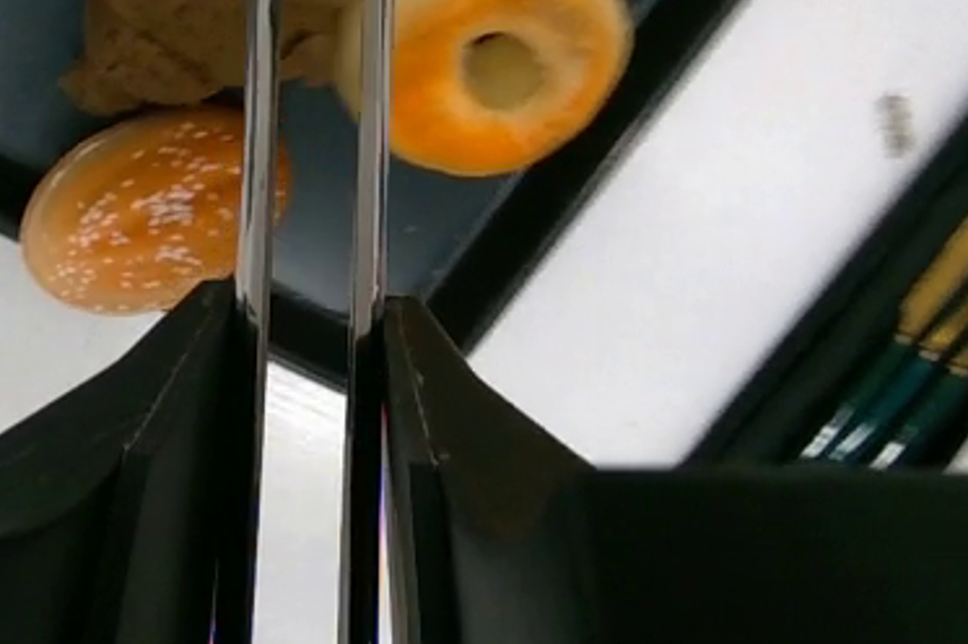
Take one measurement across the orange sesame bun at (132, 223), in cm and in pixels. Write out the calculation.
Actual size: about 5.5 cm
Endpoints: (132, 120), (132, 312)
Size in pixels = 312 - 120 = 192 px
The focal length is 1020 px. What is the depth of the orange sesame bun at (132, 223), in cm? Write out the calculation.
Depth = focal length * actual size / size in pixels = 1020 * 5.5 / 192 = 29.2 cm
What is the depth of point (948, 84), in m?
0.408
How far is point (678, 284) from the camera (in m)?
0.414
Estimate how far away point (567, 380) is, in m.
0.419
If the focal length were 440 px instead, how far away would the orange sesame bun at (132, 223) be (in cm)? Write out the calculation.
Depth = focal length * actual size / size in pixels = 440 * 5.5 / 192 = 12.6 cm
